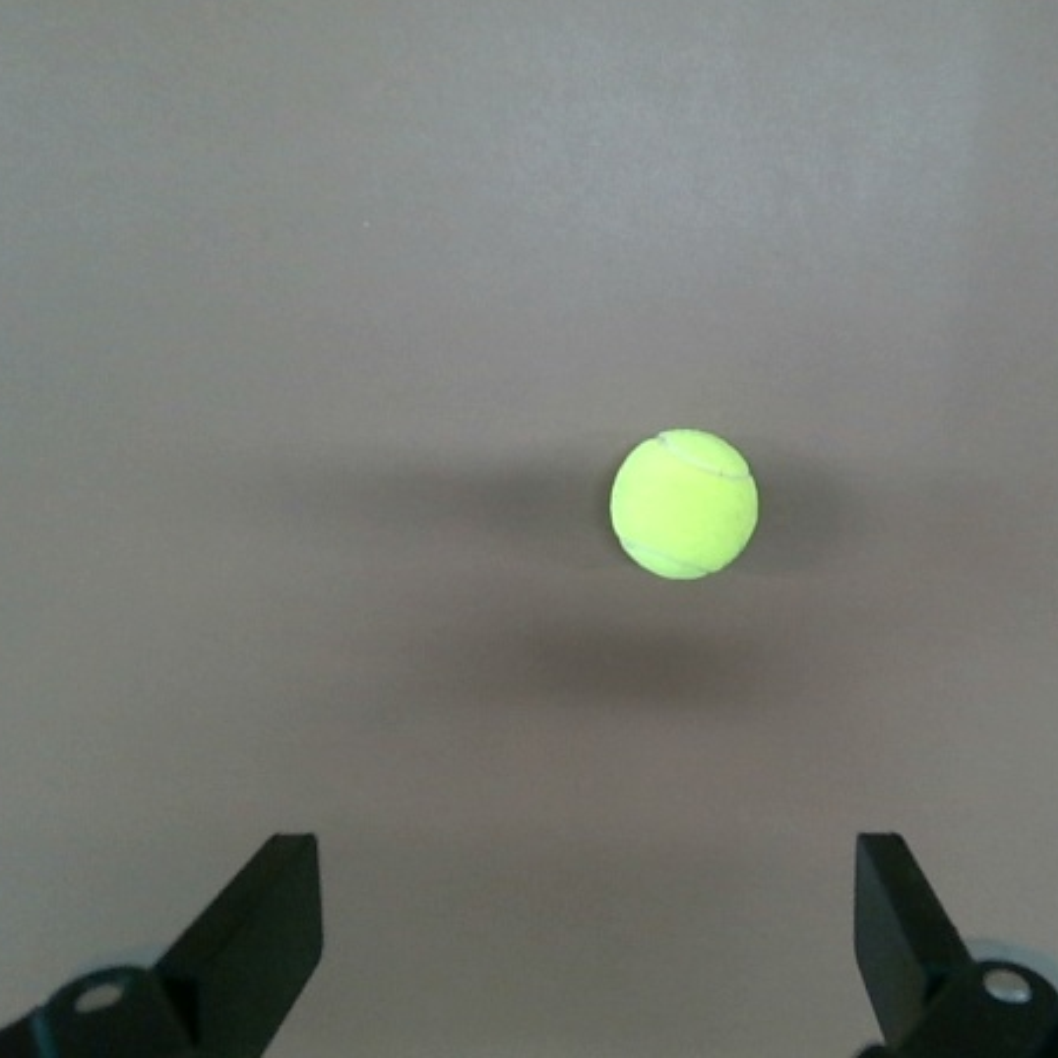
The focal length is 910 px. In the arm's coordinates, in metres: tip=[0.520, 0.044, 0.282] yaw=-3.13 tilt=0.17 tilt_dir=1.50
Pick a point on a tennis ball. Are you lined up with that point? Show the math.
Tennis ball: at (683, 505)
Spot straight below the gripper: (631, 507)
Gap right in the picture: about 0.023 m
Gap up in the picture: about 0.002 m
Picture right, in the arm's axes = (cos(yaw), sin(yaw)) = (cos(-3.13), sin(-3.13)) = (-1.000, -0.012)
Picture up, in the arm's axes = (-sin(yaw), cos(yaw)) = (0.012, -1.000)
Move = gap right * picture right + gap up * picture up = 0.023 * (-1.000, -0.012) + 0.002 * (0.012, -1.000) = (-0.023, -0.002) m
New position = tip + move = (0.520, 0.044) + (-0.023, -0.002) = (0.497, 0.042) m
Length of the move = sqrt((-0.023)^2 + (-0.002)^2) = 0.023 m
Lined up (within 0.02 m)? 0.023 >= 0.02, so no
